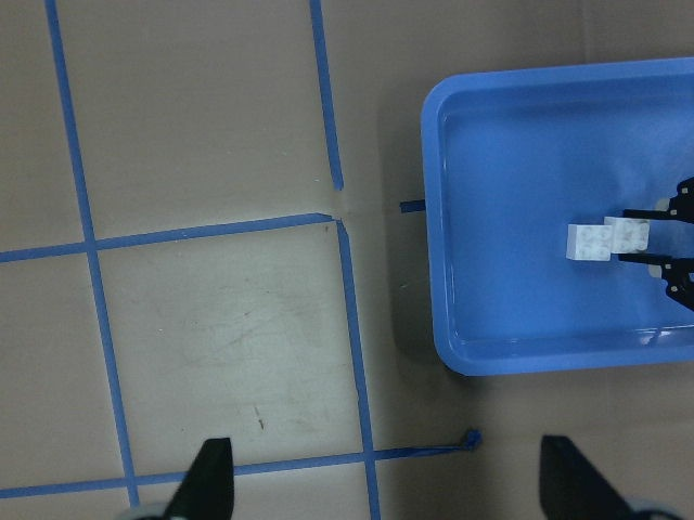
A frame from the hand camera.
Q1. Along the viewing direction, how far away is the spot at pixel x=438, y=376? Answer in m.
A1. 0.487 metres

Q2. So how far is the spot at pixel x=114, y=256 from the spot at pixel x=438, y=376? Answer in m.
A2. 0.333 metres

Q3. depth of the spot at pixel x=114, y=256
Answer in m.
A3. 0.479 metres

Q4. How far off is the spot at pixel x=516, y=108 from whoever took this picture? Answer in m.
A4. 0.457 metres

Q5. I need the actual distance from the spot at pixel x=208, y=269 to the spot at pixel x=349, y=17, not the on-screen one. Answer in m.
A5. 0.266 metres

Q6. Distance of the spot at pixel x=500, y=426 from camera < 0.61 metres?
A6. Yes

